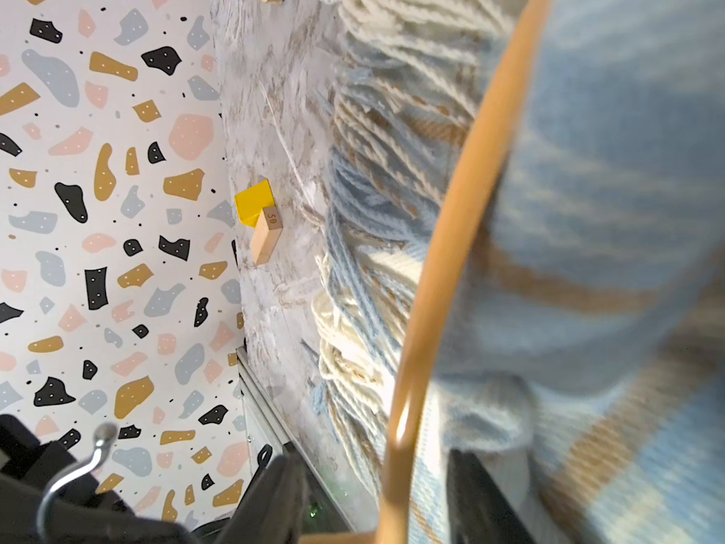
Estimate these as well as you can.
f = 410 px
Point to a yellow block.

254,200

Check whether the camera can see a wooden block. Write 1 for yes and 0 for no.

1

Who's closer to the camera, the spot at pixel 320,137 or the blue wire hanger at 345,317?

not found

